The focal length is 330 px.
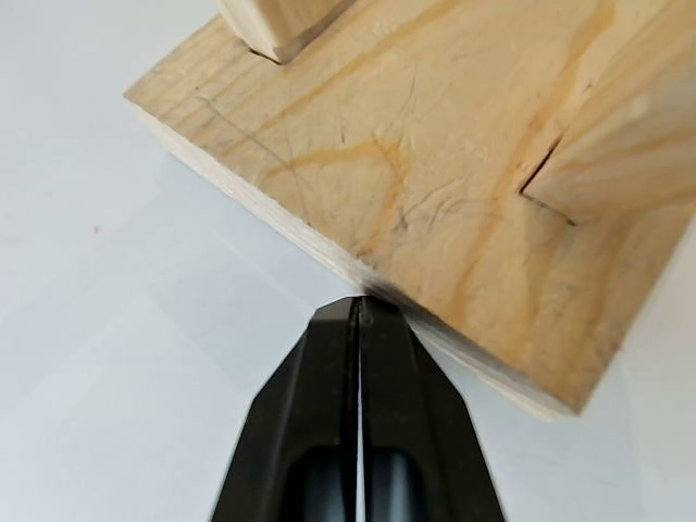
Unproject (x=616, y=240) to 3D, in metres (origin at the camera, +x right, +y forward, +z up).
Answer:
(0.060, 0.075, 0.010)

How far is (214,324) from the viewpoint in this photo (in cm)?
11.6

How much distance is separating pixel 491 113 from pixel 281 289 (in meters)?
0.085

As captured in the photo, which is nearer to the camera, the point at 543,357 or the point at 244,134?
the point at 543,357

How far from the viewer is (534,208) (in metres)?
0.080

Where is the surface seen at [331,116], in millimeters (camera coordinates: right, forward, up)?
(-7, 97, 49)

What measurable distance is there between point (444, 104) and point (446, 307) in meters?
0.059

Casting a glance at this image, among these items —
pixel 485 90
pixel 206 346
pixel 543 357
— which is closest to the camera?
pixel 543 357

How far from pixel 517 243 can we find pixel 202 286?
4.10 inches

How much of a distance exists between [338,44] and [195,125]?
0.053 m

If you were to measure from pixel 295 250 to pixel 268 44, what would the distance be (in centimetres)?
6.6

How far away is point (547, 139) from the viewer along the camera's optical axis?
0.279ft

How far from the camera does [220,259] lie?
124 mm

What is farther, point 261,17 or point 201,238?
point 201,238

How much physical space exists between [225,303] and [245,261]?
1.7 cm

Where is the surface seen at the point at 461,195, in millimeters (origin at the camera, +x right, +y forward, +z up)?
(27, 83, 23)

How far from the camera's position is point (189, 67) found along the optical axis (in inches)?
4.47

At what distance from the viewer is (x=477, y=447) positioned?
0.055 meters

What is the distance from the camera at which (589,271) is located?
74 millimetres

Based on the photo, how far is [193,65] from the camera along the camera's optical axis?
0.372ft

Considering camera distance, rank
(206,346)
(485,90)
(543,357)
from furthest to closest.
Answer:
(206,346) > (485,90) > (543,357)

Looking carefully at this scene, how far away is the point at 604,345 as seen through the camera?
0.229ft

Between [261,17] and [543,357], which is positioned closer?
[543,357]
